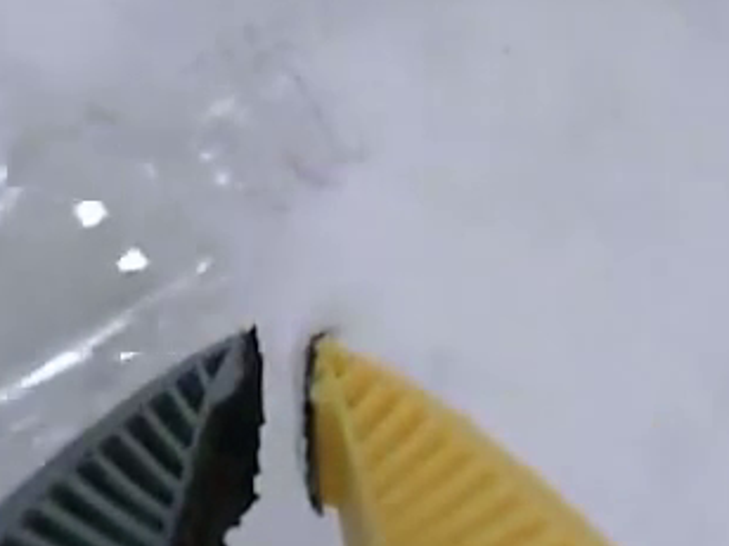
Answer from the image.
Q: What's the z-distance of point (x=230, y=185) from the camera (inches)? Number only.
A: 5.8
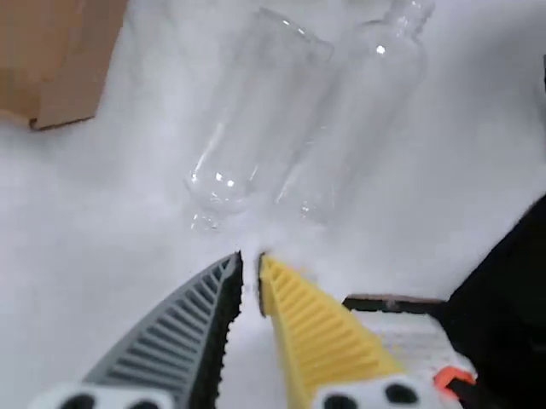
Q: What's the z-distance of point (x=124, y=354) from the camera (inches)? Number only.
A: 3.4
